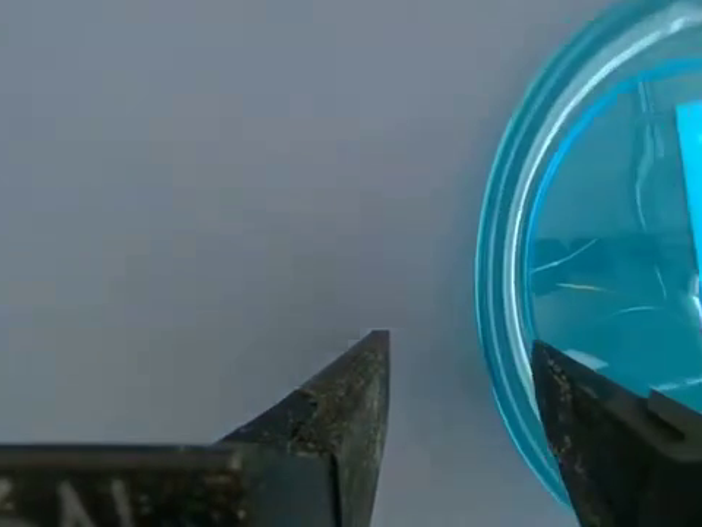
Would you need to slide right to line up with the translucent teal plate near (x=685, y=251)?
yes
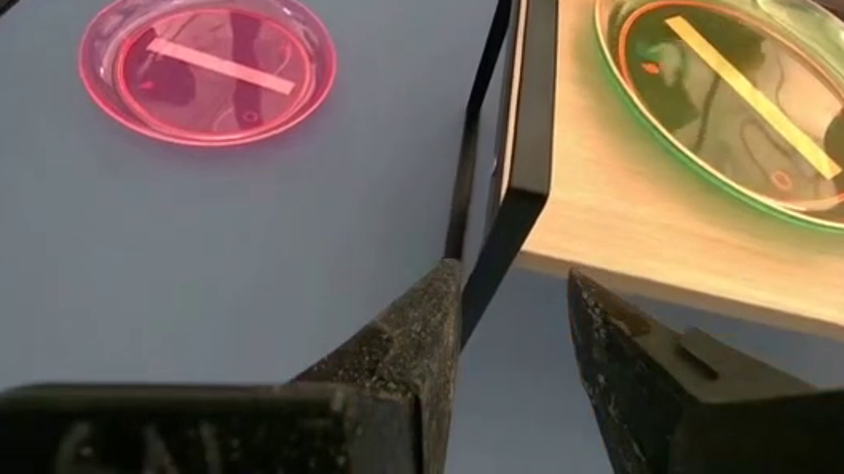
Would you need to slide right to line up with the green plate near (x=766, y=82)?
yes
